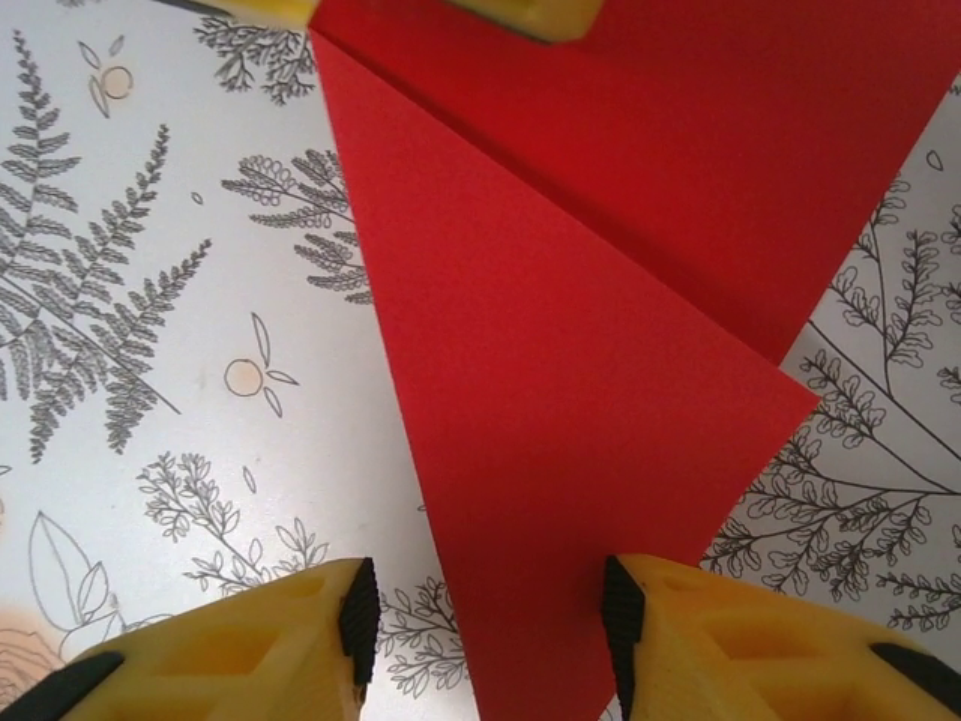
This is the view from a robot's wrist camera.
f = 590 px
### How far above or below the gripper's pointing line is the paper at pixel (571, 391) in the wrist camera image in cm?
up by 2 centimetres

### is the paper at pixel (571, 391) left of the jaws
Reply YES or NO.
NO

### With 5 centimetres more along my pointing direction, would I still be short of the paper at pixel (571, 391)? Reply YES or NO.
NO

